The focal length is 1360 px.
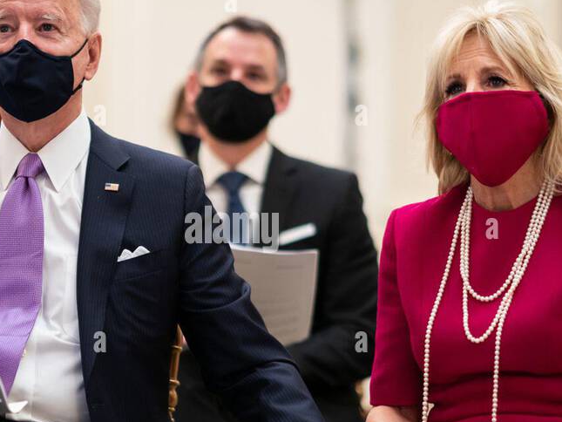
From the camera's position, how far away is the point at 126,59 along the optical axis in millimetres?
7646

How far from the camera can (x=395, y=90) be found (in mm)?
7209

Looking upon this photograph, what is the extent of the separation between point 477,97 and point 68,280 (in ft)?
2.58

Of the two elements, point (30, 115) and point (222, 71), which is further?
point (222, 71)

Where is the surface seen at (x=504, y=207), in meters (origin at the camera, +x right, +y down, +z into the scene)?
(0.40, -0.01, 2.44)

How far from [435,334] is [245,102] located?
1553 millimetres

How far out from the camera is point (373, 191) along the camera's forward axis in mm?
7217

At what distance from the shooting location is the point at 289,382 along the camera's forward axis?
94.0 inches

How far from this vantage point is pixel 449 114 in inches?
92.7

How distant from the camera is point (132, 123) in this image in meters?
7.60

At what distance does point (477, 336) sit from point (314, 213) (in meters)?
1.40

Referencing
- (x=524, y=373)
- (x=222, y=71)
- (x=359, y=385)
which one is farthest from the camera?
(x=359, y=385)

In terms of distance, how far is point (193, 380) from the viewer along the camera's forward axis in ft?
10.7

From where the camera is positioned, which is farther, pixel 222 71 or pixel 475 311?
pixel 222 71

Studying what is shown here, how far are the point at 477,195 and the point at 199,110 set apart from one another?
151 cm

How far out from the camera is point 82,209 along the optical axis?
2.46 meters

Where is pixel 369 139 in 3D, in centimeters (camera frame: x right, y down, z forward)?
(47, -38, 729)

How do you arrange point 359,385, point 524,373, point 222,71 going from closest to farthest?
point 524,373, point 222,71, point 359,385

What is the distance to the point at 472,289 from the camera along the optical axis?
2.38m

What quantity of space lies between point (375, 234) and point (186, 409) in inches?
158

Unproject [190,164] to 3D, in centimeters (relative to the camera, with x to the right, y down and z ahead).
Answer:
(-17, -9, 255)

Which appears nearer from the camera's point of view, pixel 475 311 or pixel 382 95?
pixel 475 311

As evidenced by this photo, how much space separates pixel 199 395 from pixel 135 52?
466 cm
